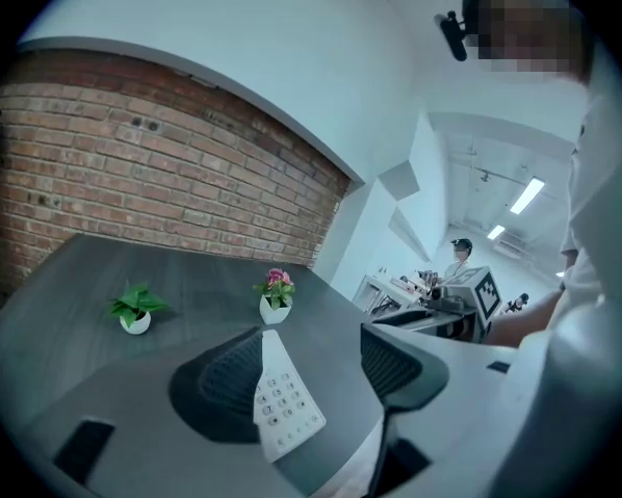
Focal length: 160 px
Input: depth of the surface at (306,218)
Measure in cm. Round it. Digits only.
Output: 93
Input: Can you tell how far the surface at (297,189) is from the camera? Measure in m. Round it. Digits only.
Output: 0.81
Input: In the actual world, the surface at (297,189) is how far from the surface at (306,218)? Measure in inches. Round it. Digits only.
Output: 7
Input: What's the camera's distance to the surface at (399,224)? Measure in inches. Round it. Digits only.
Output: 67
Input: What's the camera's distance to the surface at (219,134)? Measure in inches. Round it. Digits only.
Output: 19
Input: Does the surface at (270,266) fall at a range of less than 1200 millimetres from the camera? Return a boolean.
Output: true
